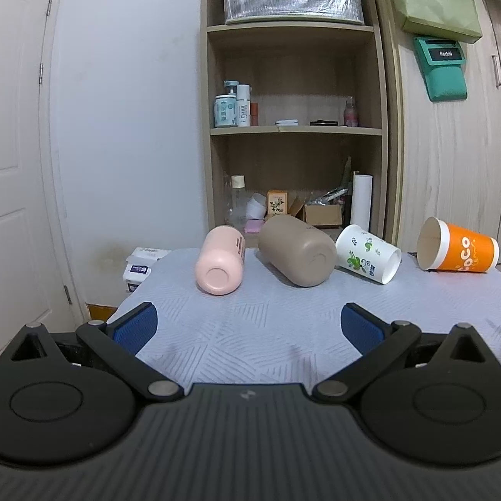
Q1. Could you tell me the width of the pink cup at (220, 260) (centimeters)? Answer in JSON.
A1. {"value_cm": 5.6}

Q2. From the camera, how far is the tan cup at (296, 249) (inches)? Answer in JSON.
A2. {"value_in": 13.5}

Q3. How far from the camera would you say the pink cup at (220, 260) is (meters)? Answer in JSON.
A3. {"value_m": 0.337}

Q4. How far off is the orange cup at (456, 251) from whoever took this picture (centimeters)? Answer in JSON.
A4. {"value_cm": 34.2}

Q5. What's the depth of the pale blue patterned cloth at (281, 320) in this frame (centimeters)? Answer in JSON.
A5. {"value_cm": 30.0}

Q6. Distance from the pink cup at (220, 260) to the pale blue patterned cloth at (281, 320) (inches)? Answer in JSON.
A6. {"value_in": 3.9}

